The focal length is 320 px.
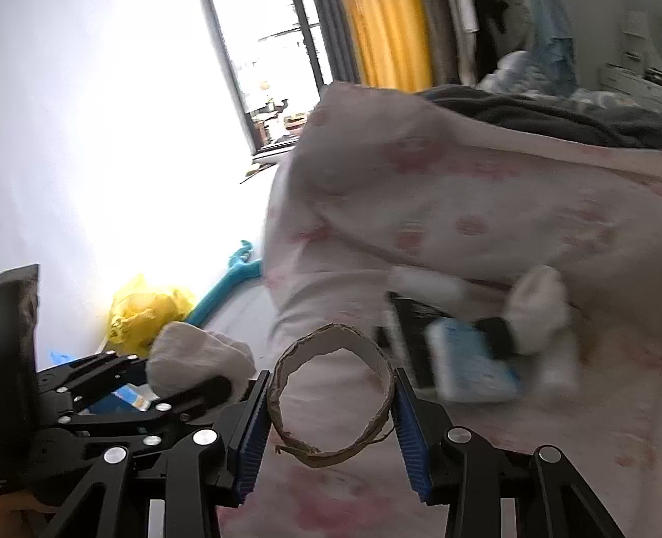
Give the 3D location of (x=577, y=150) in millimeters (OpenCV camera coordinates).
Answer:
(219, -112, 204)

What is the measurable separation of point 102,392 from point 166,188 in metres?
1.402

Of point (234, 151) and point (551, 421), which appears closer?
point (551, 421)

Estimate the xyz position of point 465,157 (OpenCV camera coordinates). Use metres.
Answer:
(0.143, -0.121, 0.303)

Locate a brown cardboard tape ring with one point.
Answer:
(330, 395)

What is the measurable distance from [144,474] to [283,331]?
0.253 m

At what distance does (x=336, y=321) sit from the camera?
0.922ft

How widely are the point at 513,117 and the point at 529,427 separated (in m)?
0.323

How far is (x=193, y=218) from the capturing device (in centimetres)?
153.3

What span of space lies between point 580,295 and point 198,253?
1472mm

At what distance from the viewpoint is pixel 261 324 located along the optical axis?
950 mm

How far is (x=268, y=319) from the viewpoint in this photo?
961 mm

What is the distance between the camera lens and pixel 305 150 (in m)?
0.342

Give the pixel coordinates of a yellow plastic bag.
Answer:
(148, 310)

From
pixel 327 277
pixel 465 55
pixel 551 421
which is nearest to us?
pixel 551 421

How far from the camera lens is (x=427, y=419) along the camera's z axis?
0.084m

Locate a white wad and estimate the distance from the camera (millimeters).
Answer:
(538,310), 186 millimeters

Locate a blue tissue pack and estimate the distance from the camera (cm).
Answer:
(474, 359), 18.8 cm

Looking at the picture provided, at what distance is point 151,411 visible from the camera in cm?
13.1

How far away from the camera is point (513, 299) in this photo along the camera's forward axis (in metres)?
0.203

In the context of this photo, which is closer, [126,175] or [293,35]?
[126,175]
